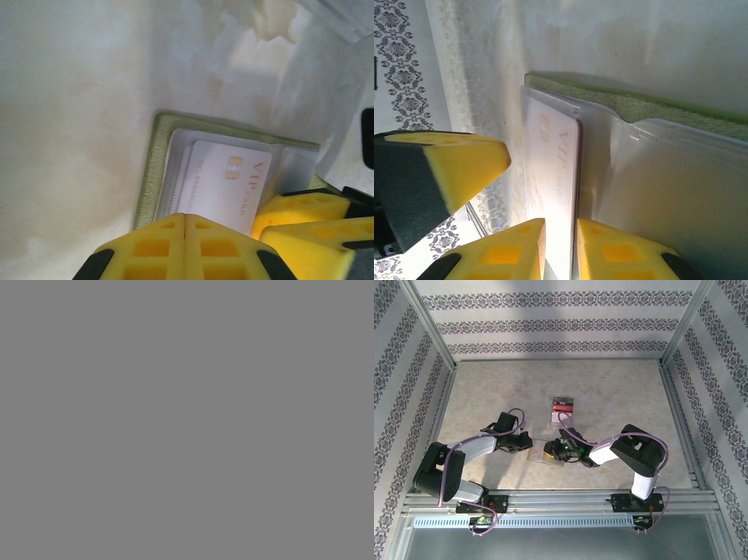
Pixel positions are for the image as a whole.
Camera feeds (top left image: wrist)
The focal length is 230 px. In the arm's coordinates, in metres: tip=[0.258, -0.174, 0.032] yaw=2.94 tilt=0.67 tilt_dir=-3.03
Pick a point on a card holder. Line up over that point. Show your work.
Card holder: at (153, 160)
Going straight down, the gripper lands at: (162, 207)
Offset right in the picture: about -0.003 m
Offset up in the picture: about 0.023 m
Picture right, in the arm's axes = (cos(yaw), sin(yaw)) = (cos(2.94), sin(2.94)) = (-0.980, 0.200)
Picture up, in the arm's axes = (-sin(yaw), cos(yaw)) = (-0.200, -0.980)
Move = offset right * picture right + offset up * picture up = -0.003 * (-0.980, 0.200) + 0.023 * (-0.200, -0.980) = (-0.002, -0.023) m
New position = tip + move = (0.258, -0.174) + (-0.002, -0.023) = (0.256, -0.197) m
Distance to move = sqrt((-0.002)^2 + (-0.023)^2) = 0.023 m
Lined up before the move (within 0.02 m)? 0.023 >= 0.02, so no
